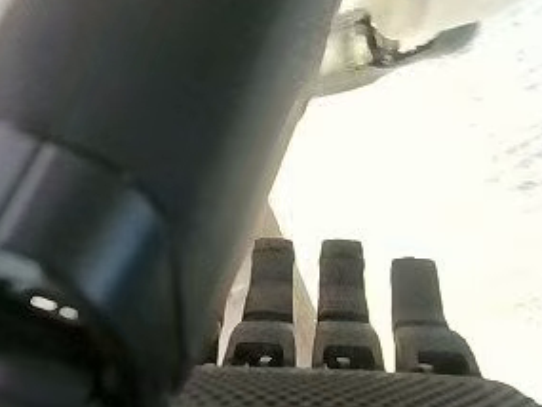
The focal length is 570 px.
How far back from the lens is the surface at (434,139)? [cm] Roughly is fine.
Estimated at 55 centimetres.
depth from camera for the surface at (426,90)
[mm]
Depth: 548 millimetres.
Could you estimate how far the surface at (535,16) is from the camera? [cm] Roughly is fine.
It's 51 centimetres away.
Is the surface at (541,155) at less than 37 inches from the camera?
Yes.
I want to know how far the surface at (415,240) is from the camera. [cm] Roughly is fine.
It's about 58 centimetres away.
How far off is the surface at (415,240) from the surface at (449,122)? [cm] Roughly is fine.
roughly 12 centimetres
